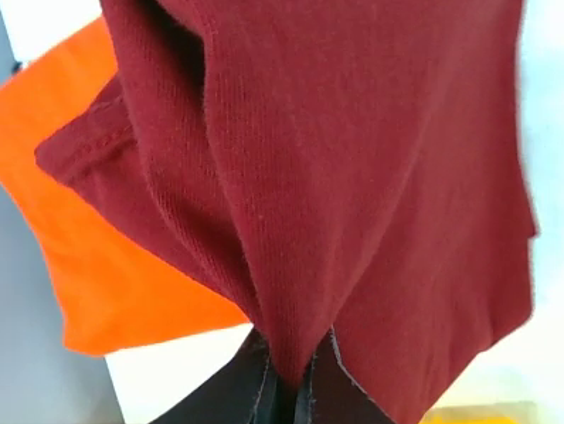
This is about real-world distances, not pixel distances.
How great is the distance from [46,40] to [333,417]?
0.441m

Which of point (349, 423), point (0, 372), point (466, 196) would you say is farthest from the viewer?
point (0, 372)

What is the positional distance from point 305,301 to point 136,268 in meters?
0.250

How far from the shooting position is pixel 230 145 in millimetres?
106

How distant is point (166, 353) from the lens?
456 millimetres

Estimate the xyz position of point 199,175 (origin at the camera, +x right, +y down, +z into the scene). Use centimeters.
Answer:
(-1.6, -0.7, 11.4)

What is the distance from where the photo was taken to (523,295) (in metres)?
0.314

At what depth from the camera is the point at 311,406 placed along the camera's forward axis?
0.084m

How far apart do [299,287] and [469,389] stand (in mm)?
290

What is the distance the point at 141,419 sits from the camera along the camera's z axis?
48.3cm

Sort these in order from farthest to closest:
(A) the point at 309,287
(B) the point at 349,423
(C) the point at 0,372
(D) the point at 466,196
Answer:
(C) the point at 0,372 → (D) the point at 466,196 → (A) the point at 309,287 → (B) the point at 349,423

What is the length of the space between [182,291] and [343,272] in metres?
0.221

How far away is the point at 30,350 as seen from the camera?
0.462 meters

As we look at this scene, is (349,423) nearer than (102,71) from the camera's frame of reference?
Yes

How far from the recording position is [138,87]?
113mm

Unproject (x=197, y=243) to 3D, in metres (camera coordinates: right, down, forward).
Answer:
(-0.017, 0.007, 0.116)

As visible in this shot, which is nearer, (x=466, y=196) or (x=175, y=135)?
(x=175, y=135)

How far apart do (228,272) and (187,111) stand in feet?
0.108

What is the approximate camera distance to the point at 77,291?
36.6 centimetres

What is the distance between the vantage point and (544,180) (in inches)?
12.40

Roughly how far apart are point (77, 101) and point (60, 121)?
0.71 inches

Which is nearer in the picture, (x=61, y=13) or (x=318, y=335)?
(x=318, y=335)

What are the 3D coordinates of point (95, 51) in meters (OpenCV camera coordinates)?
(-0.108, -0.092, 0.341)
